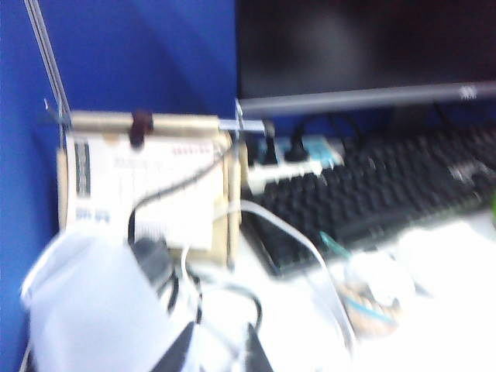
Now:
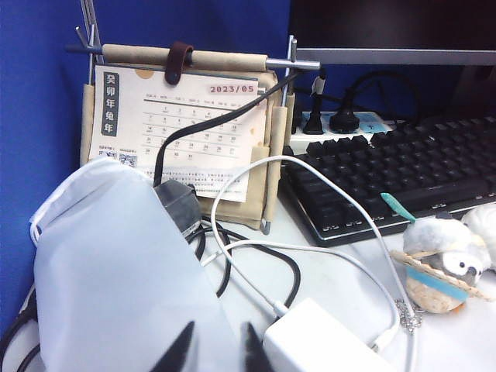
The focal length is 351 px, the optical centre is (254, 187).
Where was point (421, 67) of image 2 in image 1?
hidden
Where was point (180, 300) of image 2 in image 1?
[158, 356]
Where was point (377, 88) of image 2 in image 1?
[327, 116]
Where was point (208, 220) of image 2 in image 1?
[179, 266]
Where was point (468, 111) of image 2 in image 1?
[406, 133]
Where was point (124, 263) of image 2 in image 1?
[108, 327]
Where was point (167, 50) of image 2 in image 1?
[131, 121]
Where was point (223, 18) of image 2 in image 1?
[180, 67]
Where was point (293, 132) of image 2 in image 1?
[251, 168]
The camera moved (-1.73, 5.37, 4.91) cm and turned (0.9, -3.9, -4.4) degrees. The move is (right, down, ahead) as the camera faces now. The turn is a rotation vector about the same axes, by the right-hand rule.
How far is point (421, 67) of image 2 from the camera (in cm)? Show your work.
Same point in image 1: hidden, so can't triangulate
Depth by eye ≈ 52.5 cm
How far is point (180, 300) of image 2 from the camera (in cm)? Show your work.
Same point in image 1: (158, 356)
Lens distortion: small
Corrected for the turn = (158, 356) rotated by (-0.9, 3.9, 4.4) degrees = (170, 353)
Parallax in y = 353 - 300 = 53 px
Pixels from centre = 353 - 187 = 166 px
Depth = (focal length * move down - pixels from centre * move ahead) / parallax = (351 * 5.37 - 166 * 4.91) / 53 = (1884.87 - 815.06) / 53 = 1069.81 / 53 = 20.2 cm
